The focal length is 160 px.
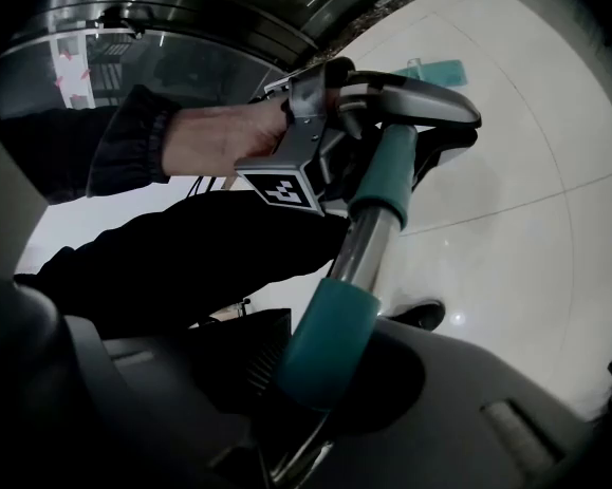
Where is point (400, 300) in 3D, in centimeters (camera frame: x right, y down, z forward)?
(33.2, 20.2, 50.6)

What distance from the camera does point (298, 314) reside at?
914mm

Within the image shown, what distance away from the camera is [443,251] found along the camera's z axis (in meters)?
0.39

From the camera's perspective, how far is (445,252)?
38.5 centimetres

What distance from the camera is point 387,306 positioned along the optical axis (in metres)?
0.54

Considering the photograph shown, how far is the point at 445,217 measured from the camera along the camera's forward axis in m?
0.38

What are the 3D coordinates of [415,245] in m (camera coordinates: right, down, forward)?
(0.350, 0.007, 0.451)

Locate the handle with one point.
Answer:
(336, 316)

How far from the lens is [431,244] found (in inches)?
16.30

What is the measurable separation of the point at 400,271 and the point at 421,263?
79 mm

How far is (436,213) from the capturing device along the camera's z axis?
0.40m

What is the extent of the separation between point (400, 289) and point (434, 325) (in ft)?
0.55

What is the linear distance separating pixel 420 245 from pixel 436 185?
0.633 feet

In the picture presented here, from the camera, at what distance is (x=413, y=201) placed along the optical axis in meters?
0.44
